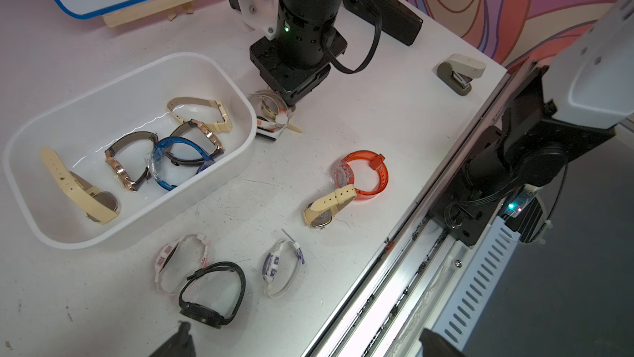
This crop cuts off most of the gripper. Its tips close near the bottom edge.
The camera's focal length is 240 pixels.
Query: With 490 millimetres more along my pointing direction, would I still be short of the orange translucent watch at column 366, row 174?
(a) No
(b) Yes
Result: (a)
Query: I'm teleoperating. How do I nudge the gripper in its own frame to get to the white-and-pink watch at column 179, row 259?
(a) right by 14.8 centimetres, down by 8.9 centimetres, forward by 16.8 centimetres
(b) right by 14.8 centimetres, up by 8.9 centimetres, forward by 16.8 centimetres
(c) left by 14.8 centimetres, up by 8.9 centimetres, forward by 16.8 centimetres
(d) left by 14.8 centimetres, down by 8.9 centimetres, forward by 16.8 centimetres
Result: (d)
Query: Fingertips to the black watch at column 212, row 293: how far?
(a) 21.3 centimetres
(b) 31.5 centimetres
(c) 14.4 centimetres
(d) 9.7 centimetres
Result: (a)
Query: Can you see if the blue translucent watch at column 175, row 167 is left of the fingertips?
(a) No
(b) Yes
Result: (b)
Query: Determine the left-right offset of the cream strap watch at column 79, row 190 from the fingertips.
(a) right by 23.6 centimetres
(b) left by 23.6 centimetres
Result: (b)
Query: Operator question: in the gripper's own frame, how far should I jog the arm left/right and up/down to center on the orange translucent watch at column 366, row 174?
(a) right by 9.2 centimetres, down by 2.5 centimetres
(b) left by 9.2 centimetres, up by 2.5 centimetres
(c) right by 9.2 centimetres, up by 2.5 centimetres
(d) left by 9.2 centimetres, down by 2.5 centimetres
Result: (a)
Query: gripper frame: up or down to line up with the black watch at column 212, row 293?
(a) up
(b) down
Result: (b)
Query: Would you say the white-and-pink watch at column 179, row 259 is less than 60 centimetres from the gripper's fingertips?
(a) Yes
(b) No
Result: (a)
